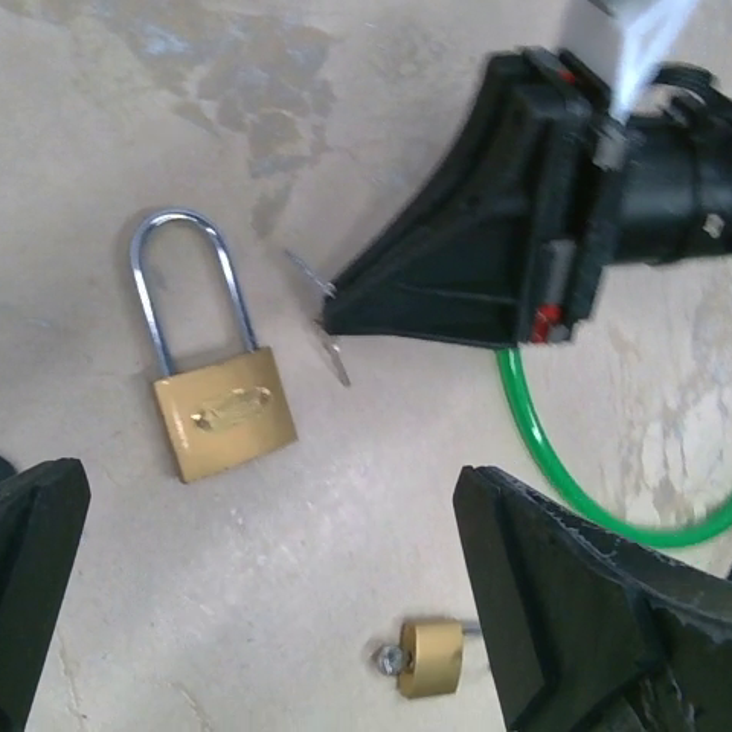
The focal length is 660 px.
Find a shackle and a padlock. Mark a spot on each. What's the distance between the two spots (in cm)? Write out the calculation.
Shackle: at (174, 214), depth ≈ 29.2 cm
Padlock: at (224, 407), depth ≈ 28.1 cm
Difference across the image ≈ 8.8 cm
Depth difference = 29.2 - 28.1 = 1.1 cm
Straight-line distance = sqrt(difference across the image^2 + depth difference^2) = sqrt(8.8^2 + 1.1^2) = 8.9 cm
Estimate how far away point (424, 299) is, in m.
0.268
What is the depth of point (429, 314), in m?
0.273
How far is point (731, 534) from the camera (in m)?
0.470
